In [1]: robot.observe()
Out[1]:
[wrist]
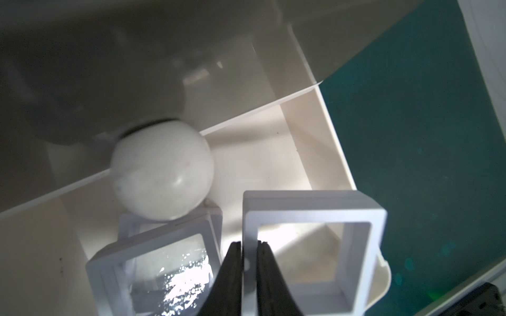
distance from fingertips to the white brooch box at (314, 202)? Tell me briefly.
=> It measures 43 millimetres.
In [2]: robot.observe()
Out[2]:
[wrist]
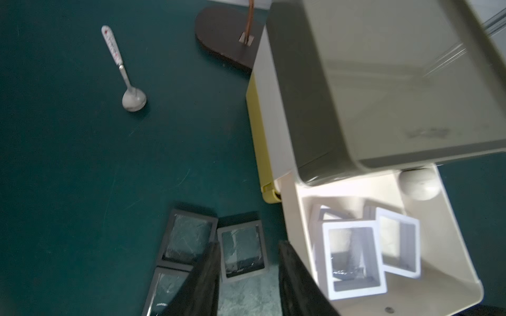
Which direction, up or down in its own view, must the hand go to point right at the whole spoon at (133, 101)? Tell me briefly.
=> Shift up.
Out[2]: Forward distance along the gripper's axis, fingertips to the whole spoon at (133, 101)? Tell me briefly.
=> Estimated 233 millimetres.
